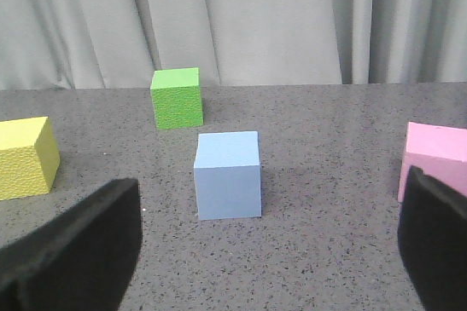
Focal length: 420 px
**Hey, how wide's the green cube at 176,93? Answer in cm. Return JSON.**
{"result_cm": 6.0}

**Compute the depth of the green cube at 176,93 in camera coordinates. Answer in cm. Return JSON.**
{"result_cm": 53.2}

